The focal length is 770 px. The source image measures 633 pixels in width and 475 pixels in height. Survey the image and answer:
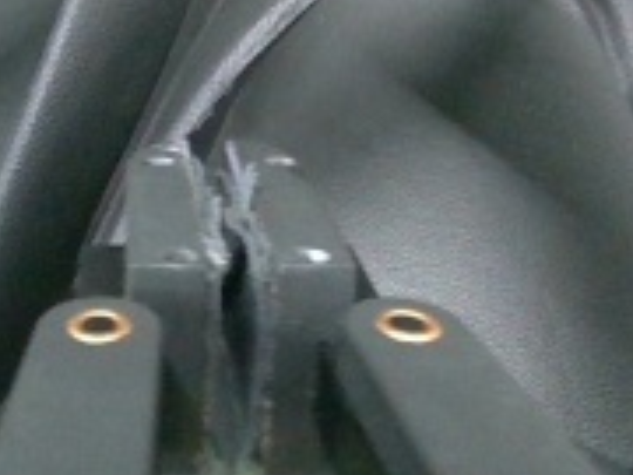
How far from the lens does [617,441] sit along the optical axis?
0.118 meters

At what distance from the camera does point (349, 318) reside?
77 mm

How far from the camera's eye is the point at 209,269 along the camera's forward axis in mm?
78

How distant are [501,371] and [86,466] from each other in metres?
0.036

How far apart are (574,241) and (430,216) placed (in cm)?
2.5

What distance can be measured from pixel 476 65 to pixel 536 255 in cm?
4.1

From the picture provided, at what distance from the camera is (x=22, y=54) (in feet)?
0.524

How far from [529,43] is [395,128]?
0.104ft

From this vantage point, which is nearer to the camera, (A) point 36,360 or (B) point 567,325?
(A) point 36,360

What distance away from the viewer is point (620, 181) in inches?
6.09

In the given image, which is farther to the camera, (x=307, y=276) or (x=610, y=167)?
(x=610, y=167)

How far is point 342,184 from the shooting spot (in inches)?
6.34

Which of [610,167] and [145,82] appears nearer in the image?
[145,82]

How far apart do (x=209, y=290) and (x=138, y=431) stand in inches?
0.89

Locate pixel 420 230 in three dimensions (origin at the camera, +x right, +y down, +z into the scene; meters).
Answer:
(0.019, -0.002, 0.157)

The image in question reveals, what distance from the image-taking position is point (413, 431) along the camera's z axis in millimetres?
62

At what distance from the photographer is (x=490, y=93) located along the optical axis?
6.42 inches

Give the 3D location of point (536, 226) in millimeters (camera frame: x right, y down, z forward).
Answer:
(39, -2, 154)

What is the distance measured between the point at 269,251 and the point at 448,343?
0.020 metres

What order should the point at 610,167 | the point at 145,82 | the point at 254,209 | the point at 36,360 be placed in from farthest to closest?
the point at 610,167 > the point at 145,82 > the point at 254,209 > the point at 36,360

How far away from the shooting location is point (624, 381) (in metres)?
0.130

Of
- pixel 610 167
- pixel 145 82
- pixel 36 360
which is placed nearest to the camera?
pixel 36 360

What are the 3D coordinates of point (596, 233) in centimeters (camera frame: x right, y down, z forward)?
(4.9, -0.1, 15.2)
